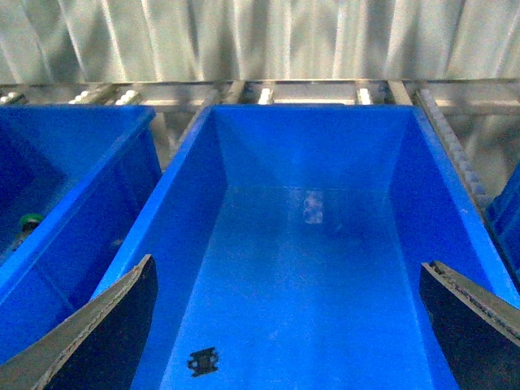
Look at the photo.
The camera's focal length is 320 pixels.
Would the black fleck make it through a 9.6 centimetres-wide passage?
=> yes
Let me know the depth of the black fleck.
=> approximately 39.4 centimetres
